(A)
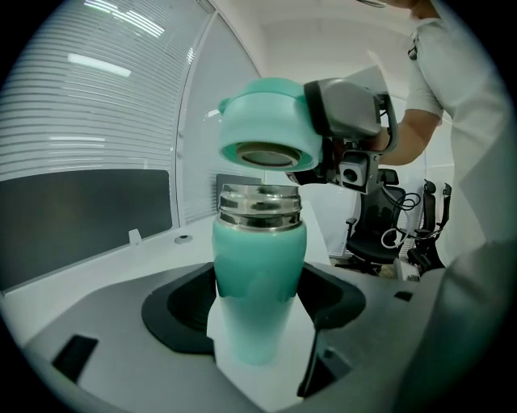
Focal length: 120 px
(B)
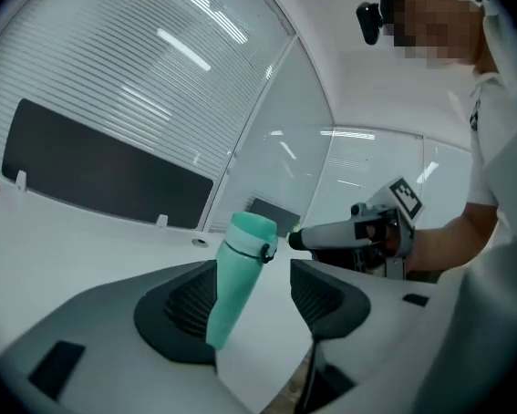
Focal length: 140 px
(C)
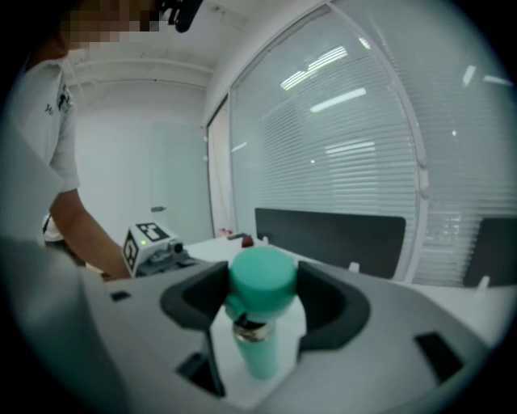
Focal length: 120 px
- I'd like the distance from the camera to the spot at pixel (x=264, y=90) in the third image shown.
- 723 mm, roughly.
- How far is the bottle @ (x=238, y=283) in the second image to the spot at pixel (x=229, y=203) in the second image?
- My estimate is 614 mm.
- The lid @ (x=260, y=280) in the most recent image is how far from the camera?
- The depth is 91 mm.
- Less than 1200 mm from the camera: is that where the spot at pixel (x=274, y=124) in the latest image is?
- Yes.
